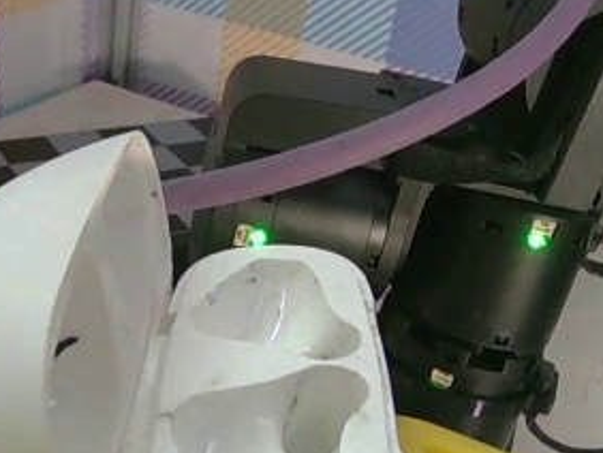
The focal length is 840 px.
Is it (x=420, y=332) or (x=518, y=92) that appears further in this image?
(x=420, y=332)

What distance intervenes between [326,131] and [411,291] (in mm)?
68

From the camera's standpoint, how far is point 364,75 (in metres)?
0.267

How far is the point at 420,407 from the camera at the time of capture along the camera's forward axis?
280 millimetres

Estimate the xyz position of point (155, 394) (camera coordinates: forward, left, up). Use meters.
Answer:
(0.070, 0.012, -0.014)

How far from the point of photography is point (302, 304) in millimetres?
83

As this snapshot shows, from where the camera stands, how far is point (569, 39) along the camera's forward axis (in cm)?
22.0

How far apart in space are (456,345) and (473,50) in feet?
0.309

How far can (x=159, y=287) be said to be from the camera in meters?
0.084

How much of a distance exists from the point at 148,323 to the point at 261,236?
0.533 feet

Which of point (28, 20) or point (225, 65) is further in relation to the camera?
point (225, 65)

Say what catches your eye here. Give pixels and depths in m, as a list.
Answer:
- lid [35, 355]: 0.052 m

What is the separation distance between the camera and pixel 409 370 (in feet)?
0.919

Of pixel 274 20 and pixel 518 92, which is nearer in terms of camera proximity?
pixel 518 92

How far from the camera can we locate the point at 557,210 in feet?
0.822

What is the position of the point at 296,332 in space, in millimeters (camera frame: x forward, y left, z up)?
(81, 1, -10)

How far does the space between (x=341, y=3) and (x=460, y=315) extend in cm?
58.1

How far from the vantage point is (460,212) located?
259mm
